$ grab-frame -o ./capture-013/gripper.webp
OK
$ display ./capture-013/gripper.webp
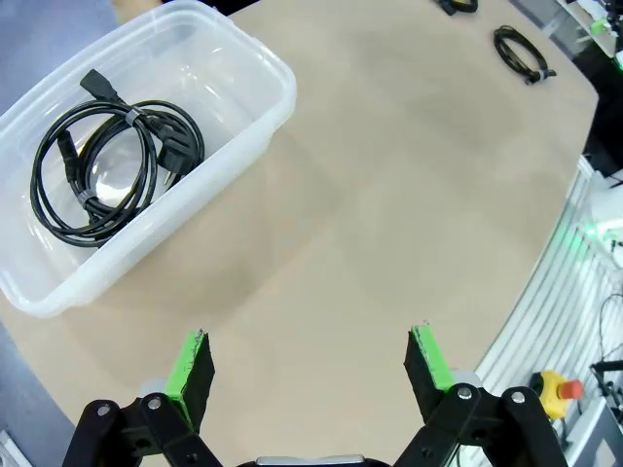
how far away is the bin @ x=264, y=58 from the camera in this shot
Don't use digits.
thirty-one centimetres

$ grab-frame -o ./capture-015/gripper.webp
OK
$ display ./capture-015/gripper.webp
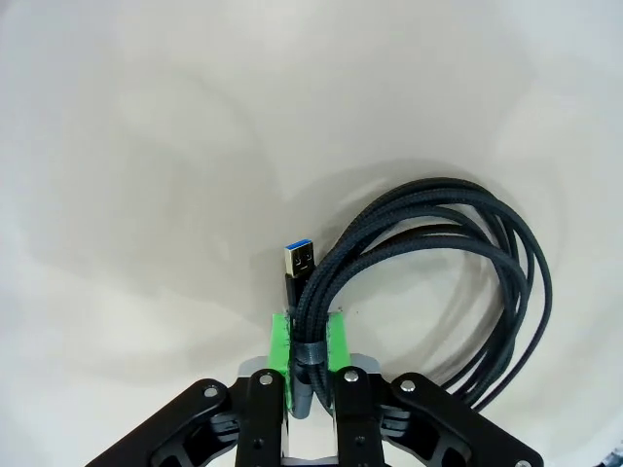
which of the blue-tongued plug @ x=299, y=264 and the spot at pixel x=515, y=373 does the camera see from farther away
the spot at pixel x=515, y=373

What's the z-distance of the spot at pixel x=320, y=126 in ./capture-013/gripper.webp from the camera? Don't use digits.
forty-four centimetres

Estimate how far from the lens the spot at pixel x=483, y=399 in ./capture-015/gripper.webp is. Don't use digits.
twenty centimetres

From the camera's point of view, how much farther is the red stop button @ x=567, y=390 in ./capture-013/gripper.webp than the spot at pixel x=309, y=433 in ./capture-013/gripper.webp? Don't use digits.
fourteen centimetres

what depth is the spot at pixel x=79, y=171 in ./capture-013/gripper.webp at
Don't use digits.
thirty-three centimetres

